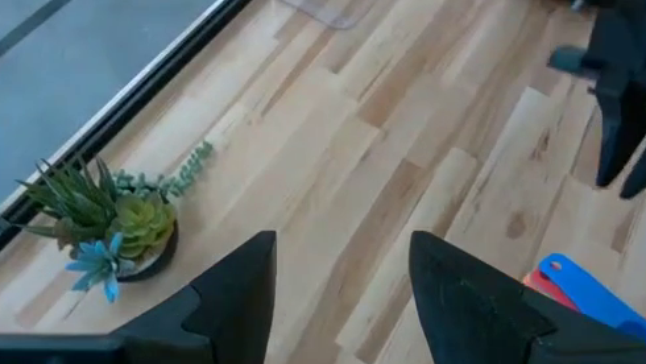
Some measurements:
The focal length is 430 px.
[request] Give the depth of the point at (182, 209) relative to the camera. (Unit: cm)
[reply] Approx. 49.3 centimetres
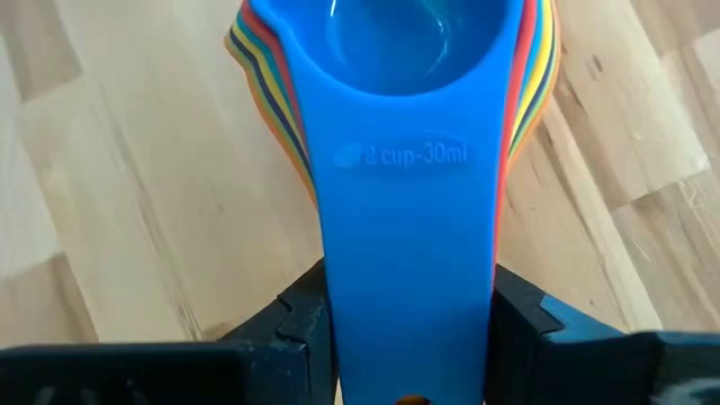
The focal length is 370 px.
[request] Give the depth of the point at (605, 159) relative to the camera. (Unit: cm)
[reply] Approx. 15.0 centimetres
